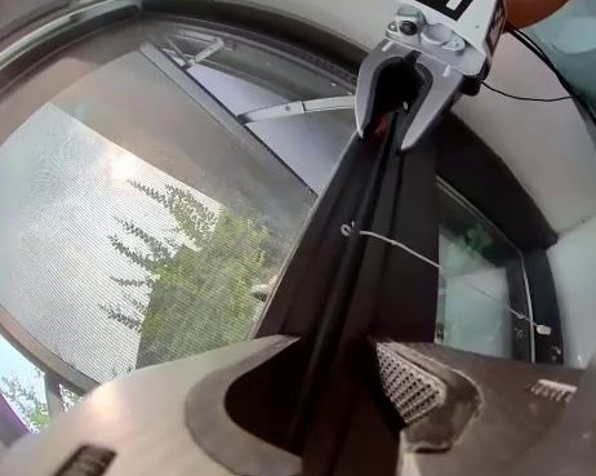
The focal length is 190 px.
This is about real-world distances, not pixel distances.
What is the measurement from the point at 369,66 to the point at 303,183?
1.375 ft

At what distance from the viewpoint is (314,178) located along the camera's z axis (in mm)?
585

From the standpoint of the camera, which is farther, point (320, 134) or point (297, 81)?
point (320, 134)

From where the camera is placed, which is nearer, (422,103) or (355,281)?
(355,281)

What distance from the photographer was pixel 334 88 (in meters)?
0.325

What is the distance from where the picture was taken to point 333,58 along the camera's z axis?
28.6cm

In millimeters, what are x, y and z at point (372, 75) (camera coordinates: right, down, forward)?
(70, -174, 160)

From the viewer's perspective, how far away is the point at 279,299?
0.107 meters

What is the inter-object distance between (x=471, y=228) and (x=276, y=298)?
26.68 inches

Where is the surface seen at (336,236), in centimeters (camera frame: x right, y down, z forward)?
(2.4, -0.1, 12.1)

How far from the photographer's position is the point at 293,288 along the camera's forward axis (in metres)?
0.109

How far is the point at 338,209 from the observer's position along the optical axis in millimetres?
128

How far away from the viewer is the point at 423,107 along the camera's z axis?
0.137m

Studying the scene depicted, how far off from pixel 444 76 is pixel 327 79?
0.260m

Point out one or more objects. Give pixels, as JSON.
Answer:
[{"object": "grey mesh window screen", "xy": [58, 218]}]

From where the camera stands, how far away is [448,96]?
119 millimetres

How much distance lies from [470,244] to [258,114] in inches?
30.87

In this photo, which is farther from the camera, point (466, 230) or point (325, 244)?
point (466, 230)
